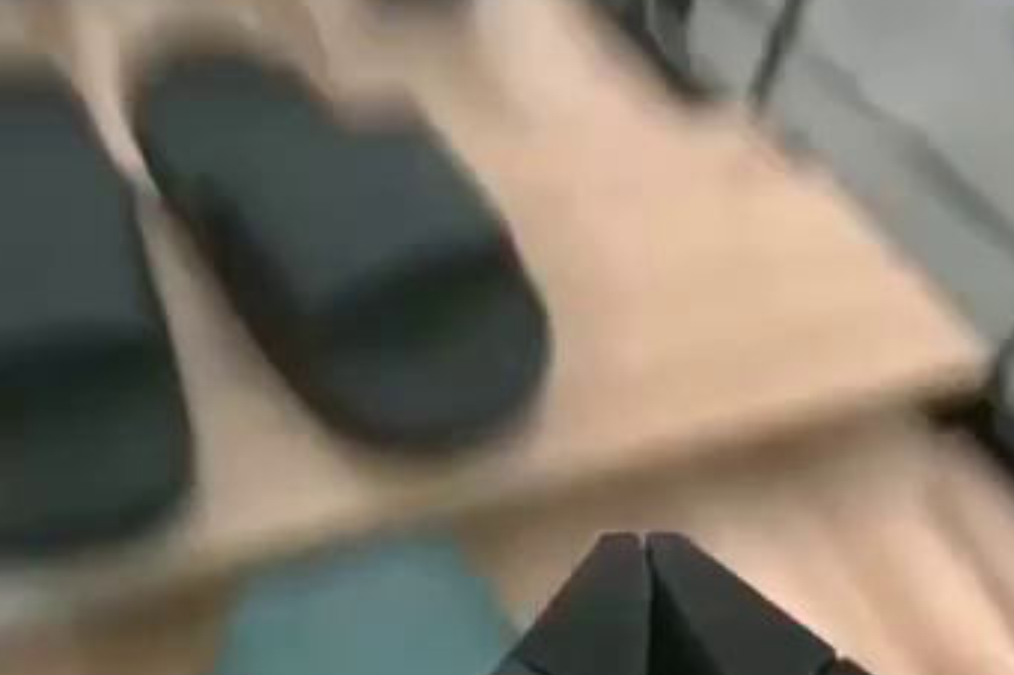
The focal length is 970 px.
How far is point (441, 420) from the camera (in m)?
0.299
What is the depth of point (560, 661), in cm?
7.3
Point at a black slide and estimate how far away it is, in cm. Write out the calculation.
Pixel: (346, 230)
Endpoints: (233, 306), (453, 164)
Size in pixels = √((453 − 233)² + (306 − 164)²) = 262 px
Actual size ≈ 8.9 cm
Depth = focal length × actual size / size in pixels = 970 × 8.9 / 262 = 33.0 cm
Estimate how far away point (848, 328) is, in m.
0.385
